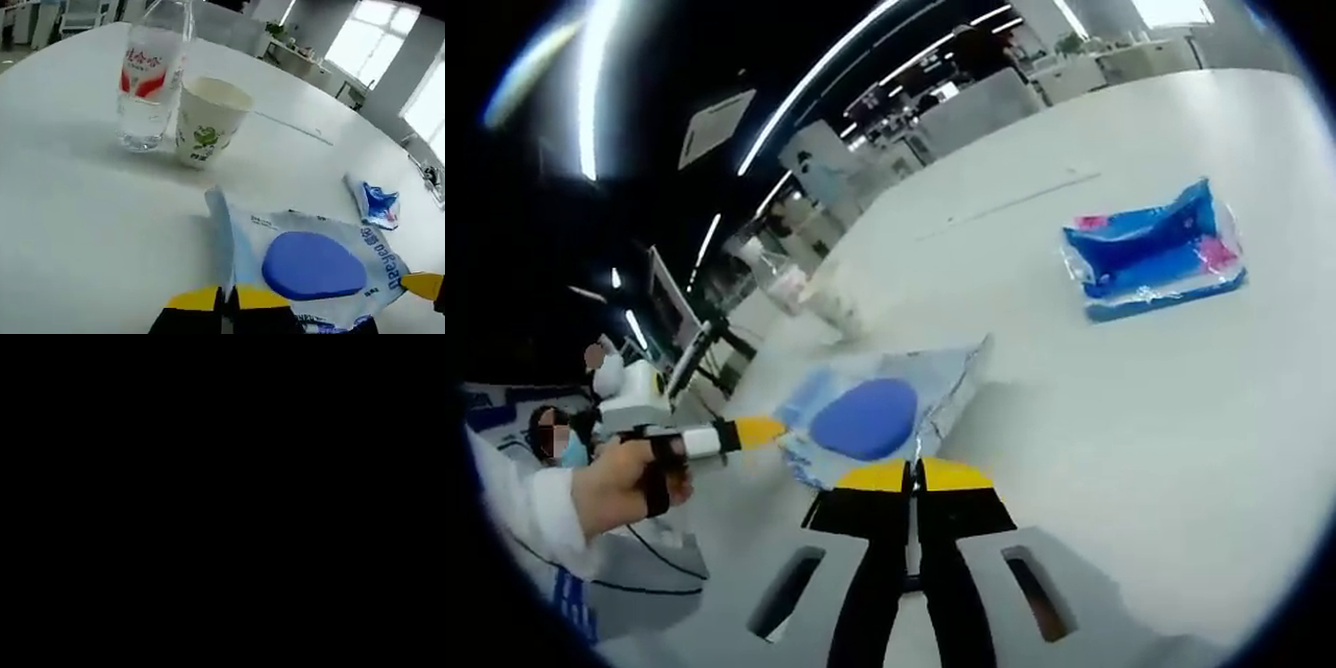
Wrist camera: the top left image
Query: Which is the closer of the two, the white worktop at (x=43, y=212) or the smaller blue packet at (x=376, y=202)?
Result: the white worktop
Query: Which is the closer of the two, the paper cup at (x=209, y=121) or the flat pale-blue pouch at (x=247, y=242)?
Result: the flat pale-blue pouch
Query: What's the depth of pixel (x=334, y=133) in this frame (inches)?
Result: about 20.9 inches
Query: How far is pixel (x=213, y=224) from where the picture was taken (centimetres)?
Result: about 19.0 centimetres
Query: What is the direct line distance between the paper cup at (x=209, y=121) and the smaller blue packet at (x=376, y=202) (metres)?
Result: about 0.325 metres
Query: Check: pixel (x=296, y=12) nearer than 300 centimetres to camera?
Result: no
